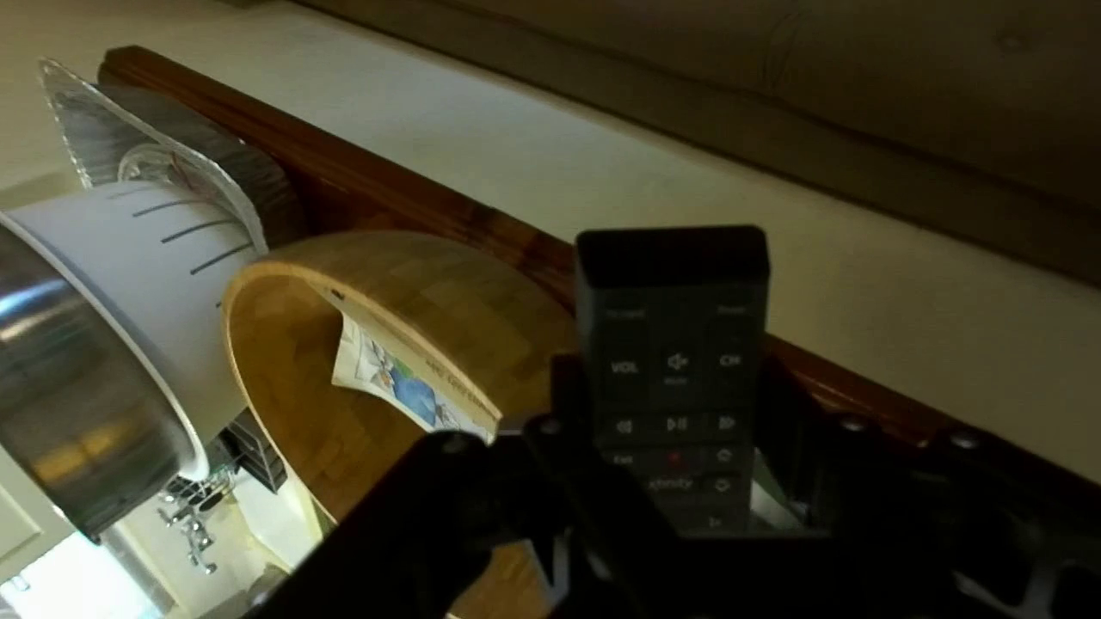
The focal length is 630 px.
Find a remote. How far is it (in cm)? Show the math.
Location: (676, 344)
Edges: (588, 380), (757, 378)
Span in the image = sqrt((757 - 588)^2 + (380 - 378)^2) = 169 px
True span ≈ 4.1 cm
Distance from the camera = focal length * true span / span in the image = 630 * 4.1 / 169 = 15.3 cm
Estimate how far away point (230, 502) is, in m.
1.716
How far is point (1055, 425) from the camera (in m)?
0.437
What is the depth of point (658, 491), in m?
0.163
